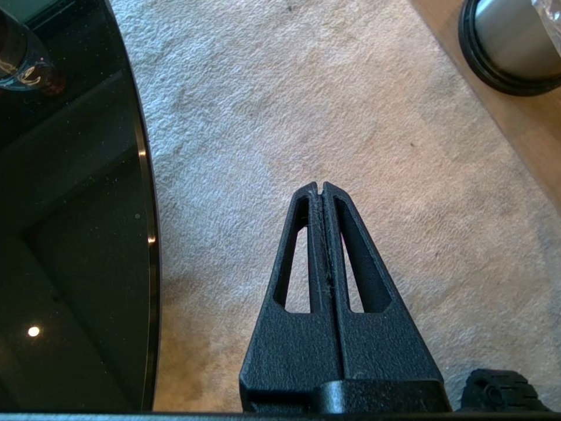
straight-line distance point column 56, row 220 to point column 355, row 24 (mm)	623
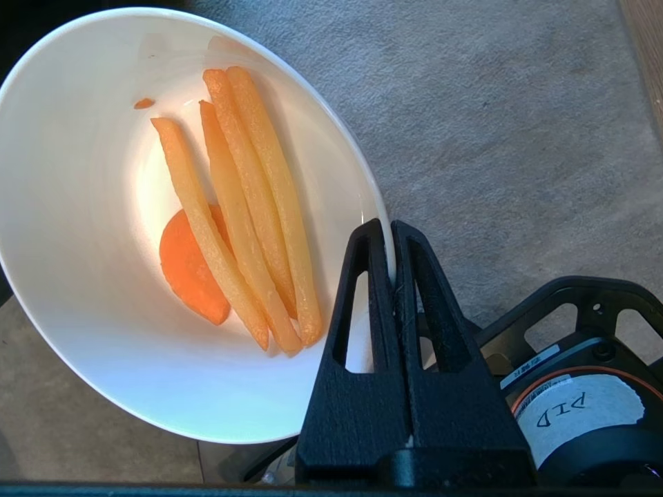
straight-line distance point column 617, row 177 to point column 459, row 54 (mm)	316
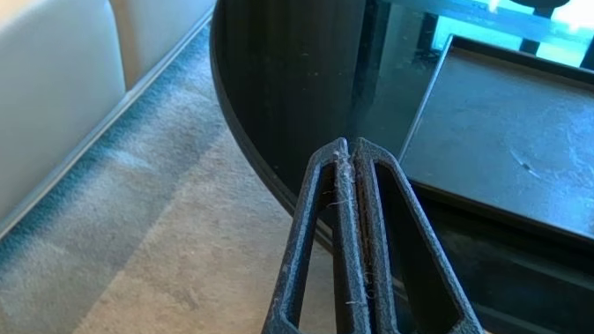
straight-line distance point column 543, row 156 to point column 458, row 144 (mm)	80
